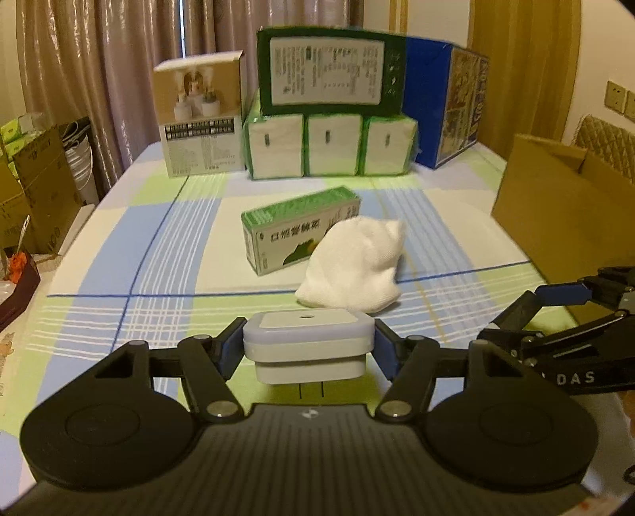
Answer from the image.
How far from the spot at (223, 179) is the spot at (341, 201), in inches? 9.0 in
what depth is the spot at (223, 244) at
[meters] 0.318 m
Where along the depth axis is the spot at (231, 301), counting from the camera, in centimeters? 26.0 cm
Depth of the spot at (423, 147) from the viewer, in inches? 18.3 in
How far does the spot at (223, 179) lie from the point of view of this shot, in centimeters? 43.0 cm
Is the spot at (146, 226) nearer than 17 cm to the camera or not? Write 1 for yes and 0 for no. 0
